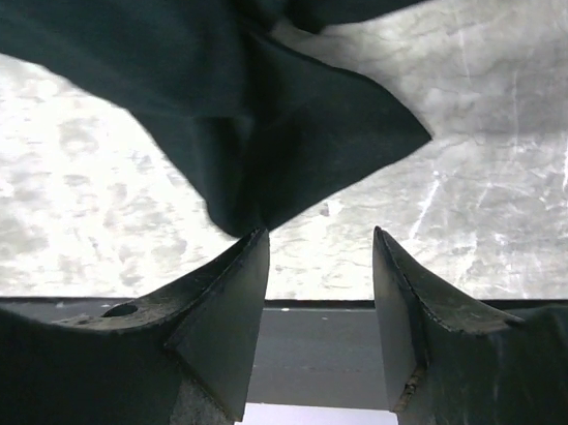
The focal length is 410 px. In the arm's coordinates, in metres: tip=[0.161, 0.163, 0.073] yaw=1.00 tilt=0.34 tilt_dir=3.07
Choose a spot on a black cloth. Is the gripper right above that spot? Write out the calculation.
Black cloth: at (156, 26)
Where the gripper would land: (345, 159)
Gap right in the image ≈ -0.042 m
Gap up in the image ≈ 0.074 m
Image right, in the arm's axes = (cos(yaw), sin(yaw)) = (cos(1.00), sin(1.00)) = (0.540, 0.841)
Image up, in the arm's axes = (-sin(yaw), cos(yaw)) = (-0.841, 0.540)
Move = gap right * image right + gap up * image up = -0.042 * (0.540, 0.841) + 0.074 * (-0.841, 0.540) = (-0.085, 0.005) m
Target = tip + move = (0.161, 0.163) + (-0.085, 0.005) = (0.076, 0.168) m
Distance to move = sqrt((-0.085)^2 + 0.005^2) = 0.085 m
Lined up (within 0.02 m)? 0.085 >= 0.02, so no
